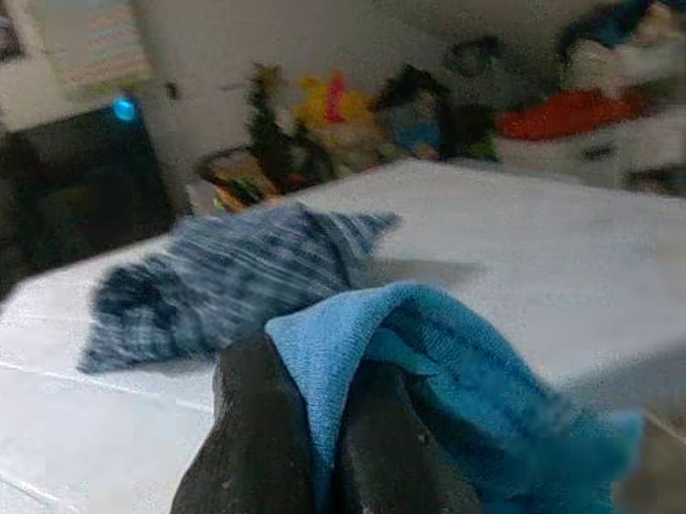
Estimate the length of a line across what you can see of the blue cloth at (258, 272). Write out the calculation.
Real size ≈ 23.5 cm
Endpoints: (93, 305), (371, 250)
Size in pixels = sqrt((371 - 93)^2 + (305 - 250)^2) = 283 px
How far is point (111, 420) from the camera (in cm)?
38.8
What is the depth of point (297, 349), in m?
0.081
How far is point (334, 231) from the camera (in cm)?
42.9
